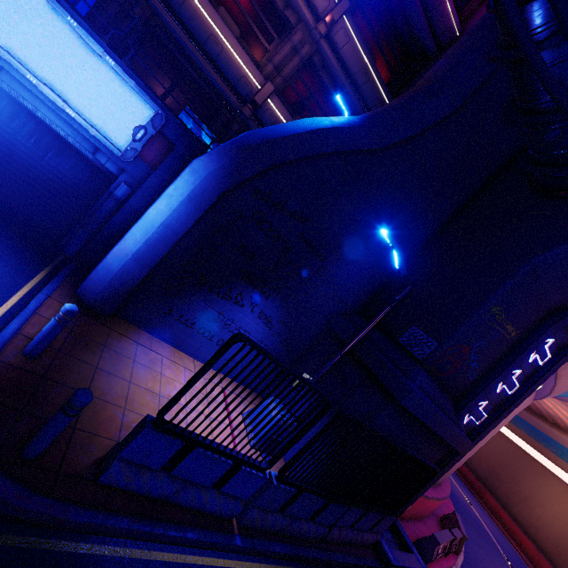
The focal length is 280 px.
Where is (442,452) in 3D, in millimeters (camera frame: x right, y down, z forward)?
(4855, 5154, 8703)

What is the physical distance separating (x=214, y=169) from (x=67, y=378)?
16.1 ft

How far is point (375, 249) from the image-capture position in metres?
9.09

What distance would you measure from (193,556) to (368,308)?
7605mm

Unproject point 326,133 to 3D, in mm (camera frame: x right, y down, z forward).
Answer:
(1014, -3617, 6828)

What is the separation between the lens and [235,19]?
39.4 feet

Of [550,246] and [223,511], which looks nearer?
[223,511]

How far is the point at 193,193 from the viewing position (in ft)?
20.9

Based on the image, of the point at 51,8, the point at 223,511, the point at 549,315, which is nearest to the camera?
the point at 223,511

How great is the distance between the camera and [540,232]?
291 inches

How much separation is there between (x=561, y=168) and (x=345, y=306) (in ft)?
21.2

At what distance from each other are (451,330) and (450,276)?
180 centimetres

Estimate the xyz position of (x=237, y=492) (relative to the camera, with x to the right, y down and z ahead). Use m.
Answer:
(-0.81, 3.62, 4.94)

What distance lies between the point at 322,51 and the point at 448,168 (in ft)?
29.0

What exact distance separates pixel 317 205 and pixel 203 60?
8763mm

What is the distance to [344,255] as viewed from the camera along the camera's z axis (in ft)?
28.8

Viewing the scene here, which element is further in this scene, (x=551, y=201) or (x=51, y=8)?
(x=551, y=201)

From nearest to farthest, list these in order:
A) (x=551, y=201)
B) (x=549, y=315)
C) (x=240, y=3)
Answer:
(x=551, y=201), (x=549, y=315), (x=240, y=3)

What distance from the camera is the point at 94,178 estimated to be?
26.2 feet

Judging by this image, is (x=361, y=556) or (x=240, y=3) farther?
(x=240, y=3)

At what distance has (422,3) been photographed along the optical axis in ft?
43.9

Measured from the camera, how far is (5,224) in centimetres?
703

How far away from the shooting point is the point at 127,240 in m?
6.55
